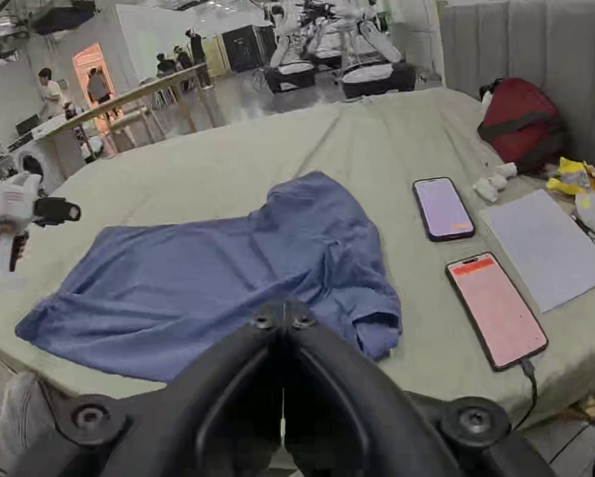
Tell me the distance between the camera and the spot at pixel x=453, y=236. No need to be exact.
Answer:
roughly 39 centimeters
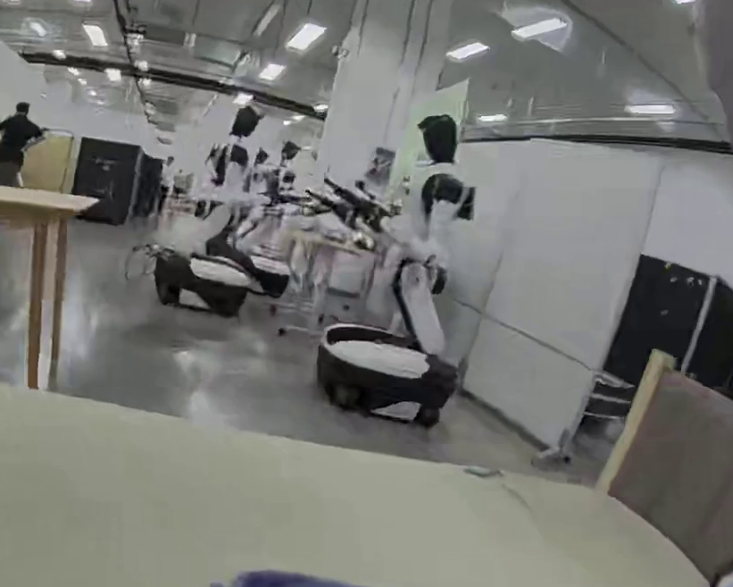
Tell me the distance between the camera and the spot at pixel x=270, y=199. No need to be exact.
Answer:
roughly 367 centimeters
